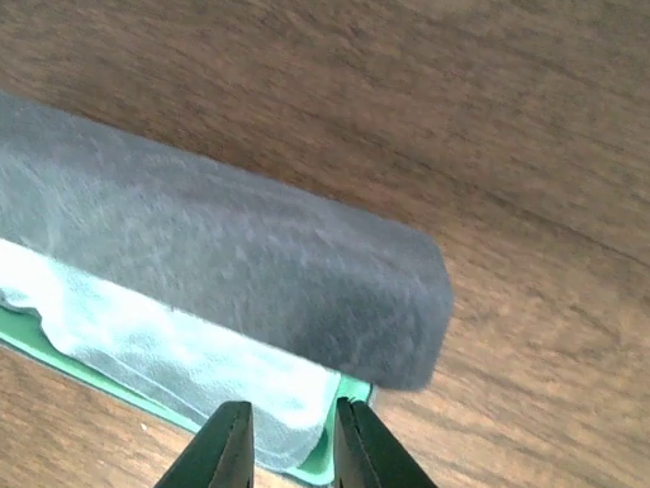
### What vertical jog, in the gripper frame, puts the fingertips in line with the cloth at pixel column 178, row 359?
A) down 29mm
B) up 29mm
A)

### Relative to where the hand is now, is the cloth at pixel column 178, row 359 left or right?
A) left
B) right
A)

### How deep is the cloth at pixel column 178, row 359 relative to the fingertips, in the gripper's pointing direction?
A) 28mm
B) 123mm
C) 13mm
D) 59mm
D)

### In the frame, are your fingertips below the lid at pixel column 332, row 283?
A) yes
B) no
A)

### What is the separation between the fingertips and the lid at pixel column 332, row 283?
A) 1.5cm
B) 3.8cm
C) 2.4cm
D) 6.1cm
B)

